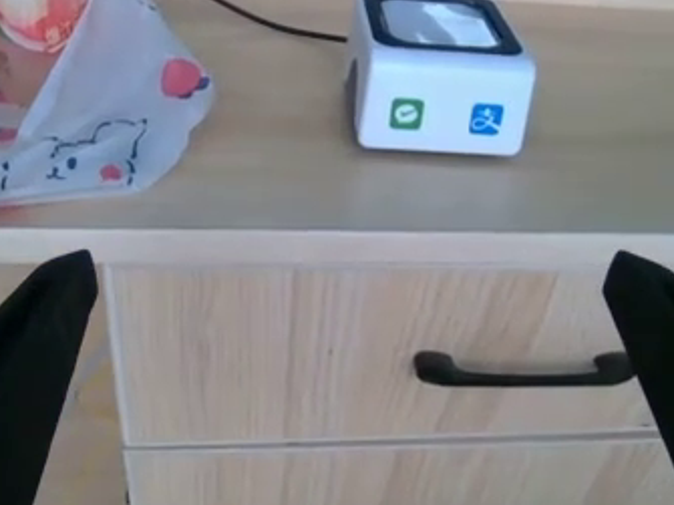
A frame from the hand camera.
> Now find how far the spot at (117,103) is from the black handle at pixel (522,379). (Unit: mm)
Approximately 260 mm.
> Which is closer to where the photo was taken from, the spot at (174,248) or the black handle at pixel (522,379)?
The spot at (174,248), I think.
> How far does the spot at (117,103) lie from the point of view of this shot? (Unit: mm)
Close to 334 mm.
